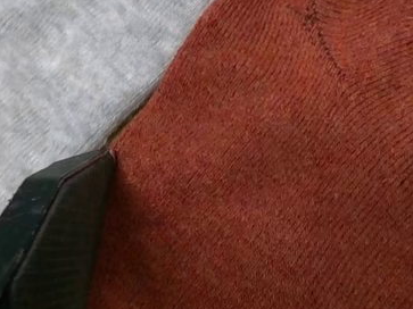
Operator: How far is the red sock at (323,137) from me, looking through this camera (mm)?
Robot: That's 99 mm.
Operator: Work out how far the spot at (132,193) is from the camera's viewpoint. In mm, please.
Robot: Its depth is about 100 mm.
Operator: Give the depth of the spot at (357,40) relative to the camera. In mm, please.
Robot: The camera is 104 mm from the spot at (357,40).
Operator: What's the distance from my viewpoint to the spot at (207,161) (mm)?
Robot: Its depth is about 99 mm.
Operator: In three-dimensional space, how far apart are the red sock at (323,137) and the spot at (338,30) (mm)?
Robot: It's about 28 mm.
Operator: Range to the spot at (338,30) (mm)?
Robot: About 105 mm.
